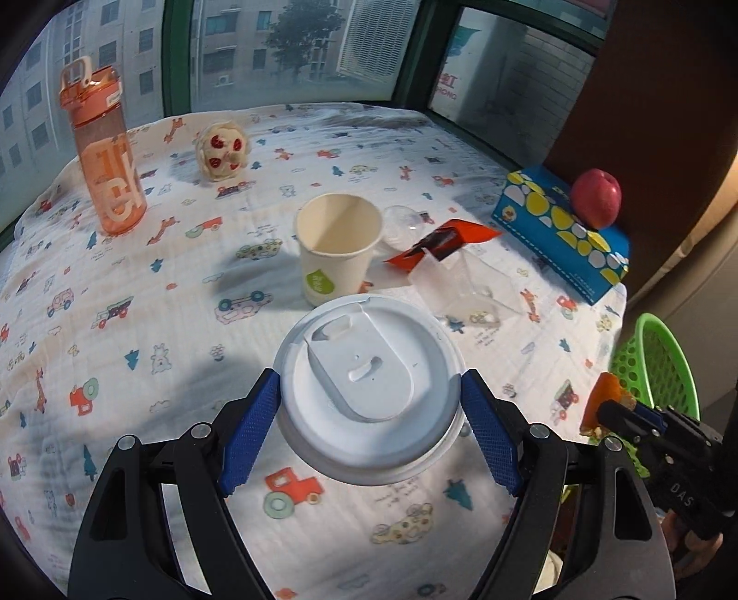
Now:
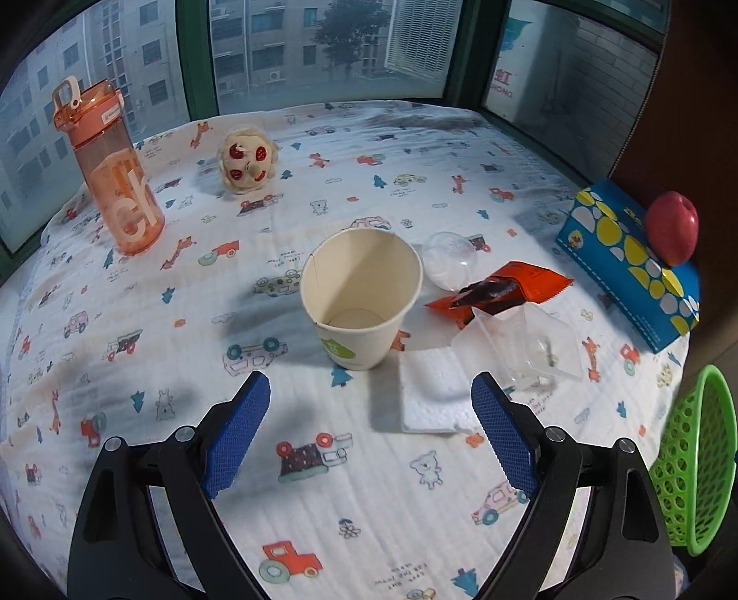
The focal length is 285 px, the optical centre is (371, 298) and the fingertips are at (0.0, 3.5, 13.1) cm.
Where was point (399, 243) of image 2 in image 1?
[365, 203]
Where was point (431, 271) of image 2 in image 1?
[386, 236]
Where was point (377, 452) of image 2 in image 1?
[360, 377]
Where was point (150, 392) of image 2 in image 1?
[144, 349]
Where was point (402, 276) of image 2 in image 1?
[367, 228]
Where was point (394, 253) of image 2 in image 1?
[361, 212]
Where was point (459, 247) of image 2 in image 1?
[409, 217]
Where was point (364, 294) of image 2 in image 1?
[339, 242]
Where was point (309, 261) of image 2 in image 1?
[298, 215]
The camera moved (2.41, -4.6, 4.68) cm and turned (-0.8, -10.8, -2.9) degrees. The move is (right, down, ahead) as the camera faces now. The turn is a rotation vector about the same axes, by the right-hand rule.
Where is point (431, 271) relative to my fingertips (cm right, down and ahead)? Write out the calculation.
Same point in image 1: (386, 236)
Lens distortion: small
Corrected for the turn = (386, 236) rotated by (0.8, 10.8, 2.9) degrees = (445, 232)
Parallax in y = 232 - 271 = -39 px
Pixels from centre = 232 - 298 = -66 px
Depth = (focal length * move down - pixels from centre * move ahead) / parallax = (285 * (-4.6) - (-66) * 4.68) / (-39) = (-1311 - (-308.88)) / (-39) = -1002.12 / (-39) = 25.7 cm
Right of the camera = (x - centre x) * depth / focal length = (431 - 371) * 25.7 / 285 = 5.4 cm
Down from the camera = (y - centre y) * depth / focal length = (271 - 298) * 25.7 / 285 = -2.4 cm
From the fingertips = (right, down, depth) - fingertips = (5.4, -2.4, 25.7) - (0.0, 3.5, 13.1) = (5.4, -5.9, 12.6) cm
Between the fingers? no
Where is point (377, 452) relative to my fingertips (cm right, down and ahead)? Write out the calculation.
Same point in image 1: (360, 377)
Lens distortion: too large to triangulate
Depth by eye ~ 17.4 cm
Right of the camera ~ 0.4 cm
Down from the camera ~ 10.5 cm
From the fingertips = (right, down, depth) - fingertips = (0.4, 10.5, 17.4) - (0.0, 3.5, 13.1) = (0.4, 7.0, 4.3) cm
Between the fingers? no
